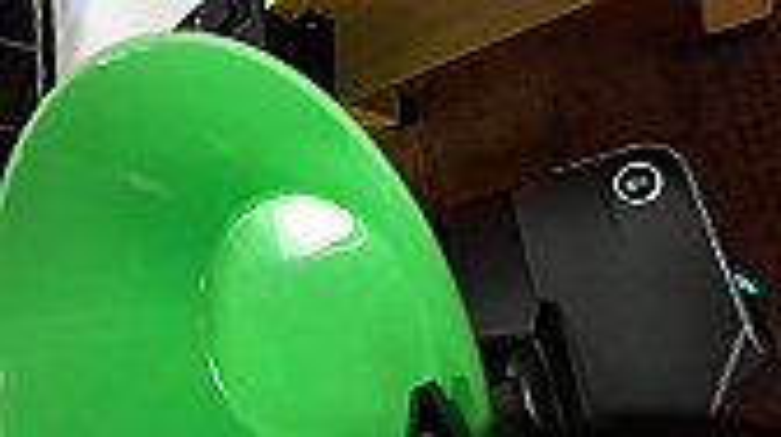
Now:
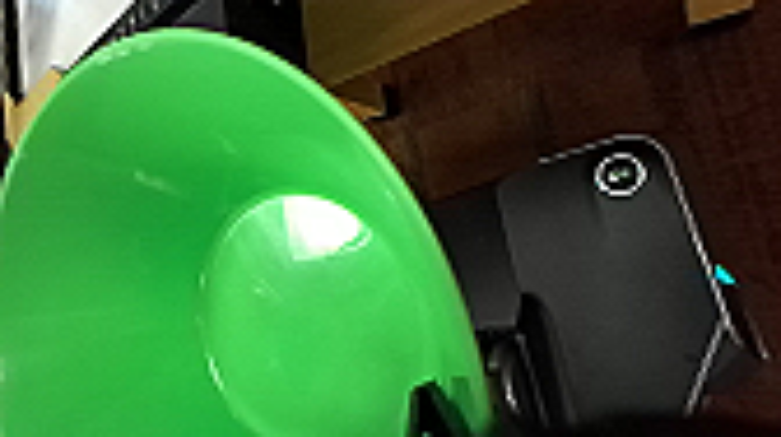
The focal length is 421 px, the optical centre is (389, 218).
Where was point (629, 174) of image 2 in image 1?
[648, 183]
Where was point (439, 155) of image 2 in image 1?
[454, 164]
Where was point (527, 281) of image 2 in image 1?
[546, 289]
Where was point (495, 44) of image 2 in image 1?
[510, 54]
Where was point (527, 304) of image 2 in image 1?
[546, 312]
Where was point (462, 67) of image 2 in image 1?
[477, 77]
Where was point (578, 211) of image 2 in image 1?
[596, 220]
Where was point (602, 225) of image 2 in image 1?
[620, 234]
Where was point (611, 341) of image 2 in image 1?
[630, 350]
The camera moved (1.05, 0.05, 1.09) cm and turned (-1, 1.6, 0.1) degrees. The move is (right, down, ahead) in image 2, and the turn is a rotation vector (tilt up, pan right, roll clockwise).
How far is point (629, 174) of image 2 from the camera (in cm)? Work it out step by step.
Match in image 1: (648, 183)
Lens distortion: small
Corrected for the turn = (648, 183) rotated by (1, -1.6, -0.1) degrees = (632, 176)
Disparity in x = 632 − 629 = 3 px, too small to triangulate
Depth by eye ≈ 53.1 cm
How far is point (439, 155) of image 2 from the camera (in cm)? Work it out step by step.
Match in image 1: (454, 164)
Lens distortion: small
Corrected for the turn = (454, 164) rotated by (1, -1.6, -0.1) degrees = (442, 157)
Disparity in x = 442 − 439 = 3 px, too small to triangulate
Depth by eye ≈ 102.9 cm
